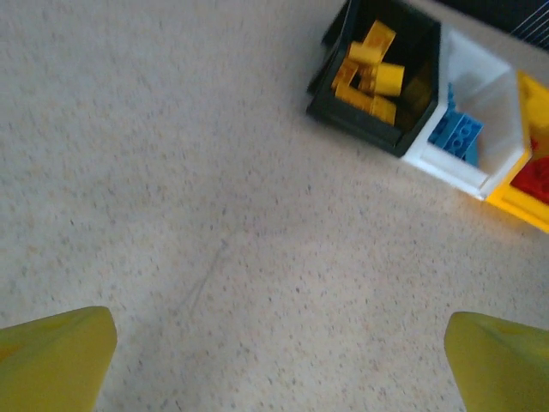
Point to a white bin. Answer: 485,95
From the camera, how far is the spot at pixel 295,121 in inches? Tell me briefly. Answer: Roughly 14.6 inches.
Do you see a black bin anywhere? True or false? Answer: true
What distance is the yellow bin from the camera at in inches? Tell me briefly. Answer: That's 15.9 inches.
